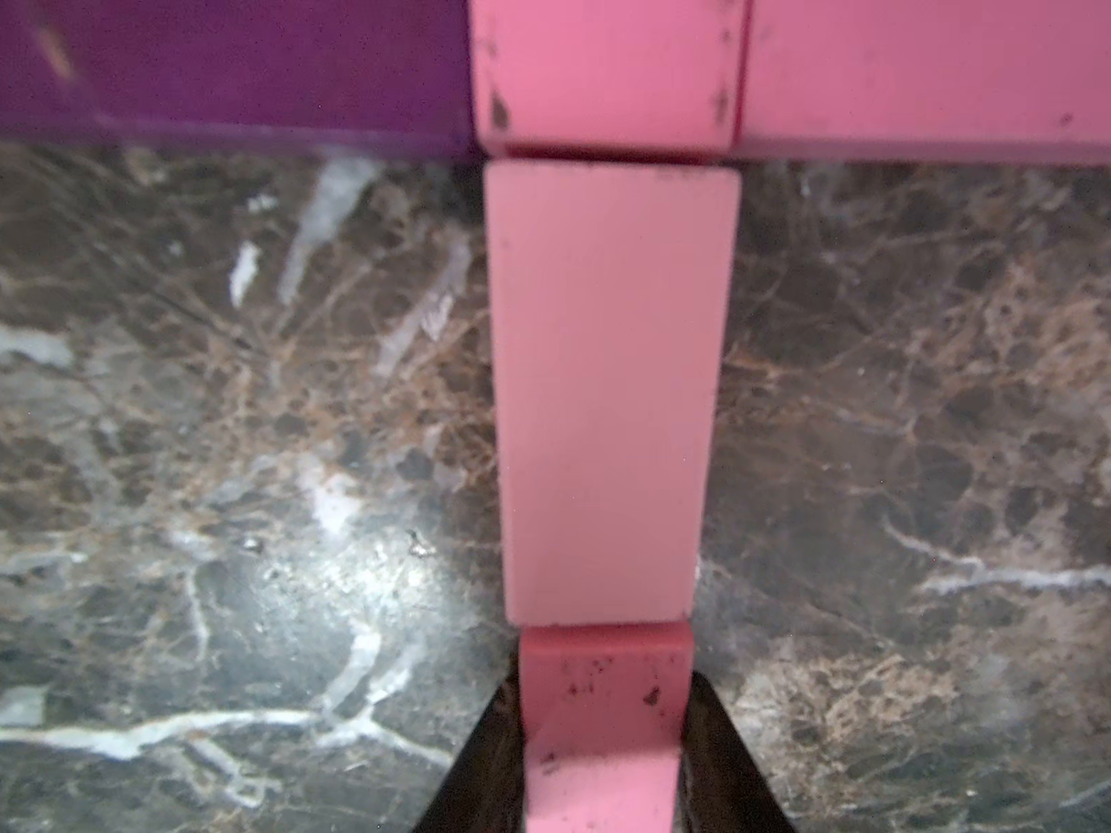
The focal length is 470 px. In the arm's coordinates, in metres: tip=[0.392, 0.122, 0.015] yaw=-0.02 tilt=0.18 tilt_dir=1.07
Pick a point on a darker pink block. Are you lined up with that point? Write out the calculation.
Darker pink block: pixel (601, 756)
Spot straight below the gripper: (601, 694)
Offset right in the image: about -0.001 m
Offset up in the image: about 0.000 m
Image right, in the arm's axes = (cos(yaw), sin(yaw)) = (cos(-0.02), sin(-0.02)) = (1.000, -0.020)
Image up, in the arm's axes = (-sin(yaw), cos(yaw)) = (0.020, 1.000)
Move = offset right * image right + offset up * image up = -0.001 * (1.000, -0.020) + 0.000 * (0.020, 1.000) = (-0.001, 0.000) m
Target = tip + move = (0.392, 0.122) + (-0.001, 0.000) = (0.391, 0.122) m
Distance to move = sqrt((-0.001)^2 + 0.000^2) = 0.001 m
Lined up (within 0.02 m)? 0.001 < 0.02, so yes
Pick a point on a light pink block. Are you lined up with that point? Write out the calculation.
Light pink block: pixel (604, 389)
Spot straight below the gripper: (601, 694)
Offset right in the image: about -0.001 m
Offset up in the image: about 0.063 m
Image right, in the arm's axes = (cos(yaw), sin(yaw)) = (cos(-0.02), sin(-0.02)) = (1.000, -0.020)
Image up, in the arm's axes = (-sin(yaw), cos(yaw)) = (0.020, 1.000)
Move = offset right * image right + offset up * image up = -0.001 * (1.000, -0.020) + 0.063 * (0.020, 1.000) = (0.000, 0.063) m
Target = tip + move = (0.392, 0.122) + (0.000, 0.063) = (0.392, 0.185) m
Distance to move = sqrt(0.000^2 + 0.063^2) = 0.063 m
Lined up (within 0.02 m)? 0.063 >= 0.02, so no
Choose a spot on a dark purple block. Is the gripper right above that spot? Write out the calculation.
Dark purple block: pixel (213, 66)
Spot straight below the gripper: (601, 694)
Offset right in the image: about -0.042 m
Offset up in the image: about 0.095 m
Image right, in the arm's axes = (cos(yaw), sin(yaw)) = (cos(-0.02), sin(-0.02)) = (1.000, -0.020)
Image up, in the arm's axes = (-sin(yaw), cos(yaw)) = (0.020, 1.000)
Move = offset right * image right + offset up * image up = -0.042 * (1.000, -0.020) + 0.095 * (0.020, 1.000) = (-0.040, 0.096) m
Target = tip + move = (0.392, 0.122) + (-0.040, 0.096) = (0.352, 0.218) m
Distance to move = sqrt((-0.040)^2 + 0.096^2) = 0.104 m
Lined up (within 0.02 m)? 0.104 >= 0.02, so no
